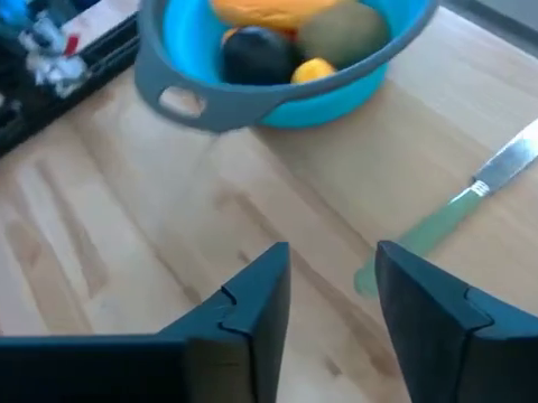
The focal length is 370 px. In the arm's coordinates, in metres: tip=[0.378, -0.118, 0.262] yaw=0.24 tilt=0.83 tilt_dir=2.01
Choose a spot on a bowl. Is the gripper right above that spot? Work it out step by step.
Bowl: at (287, 94)
Going straight down, the gripper lands at: (379, 341)
Offset right in the picture ≈ -0.030 m
Offset up in the picture ≈ 0.104 m
Picture right, in the arm's axes = (cos(yaw), sin(yaw)) = (cos(0.24), sin(0.24)) = (0.971, 0.238)
Picture up, in the arm's axes = (-sin(yaw), cos(yaw)) = (-0.238, 0.971)
Move = offset right · picture right + offset up · picture up = -0.030 · (0.971, 0.238) + 0.104 · (-0.238, 0.971) = (-0.054, 0.094) m
New position = tip + move = (0.378, -0.118) + (-0.054, 0.094) = (0.324, -0.024) m
Distance to move = √((-0.054)² + 0.094²) = 0.108 m
Lined up (within 0.02 m)? 0.108 ≥ 0.02, so no
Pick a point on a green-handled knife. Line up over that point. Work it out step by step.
Green-handled knife: at (476, 195)
Going straight down, the gripper lands at: (379, 341)
Offset right in the picture ≈ 0.074 m
Offset up in the picture ≈ 0.076 m
Picture right, in the arm's axes = (cos(yaw), sin(yaw)) = (cos(0.24), sin(0.24)) = (0.971, 0.238)
Picture up, in the arm's axes = (-sin(yaw), cos(yaw)) = (-0.238, 0.971)
Move = offset right · picture right + offset up · picture up = 0.074 · (0.971, 0.238) + 0.076 · (-0.238, 0.971) = (0.054, 0.091) m
New position = tip + move = (0.378, -0.118) + (0.054, 0.091) = (0.432, -0.027) m
Distance to move = √(0.054² + 0.091²) = 0.106 m
Lined up before the move (within 0.02 m)? 0.106 ≥ 0.02, so no
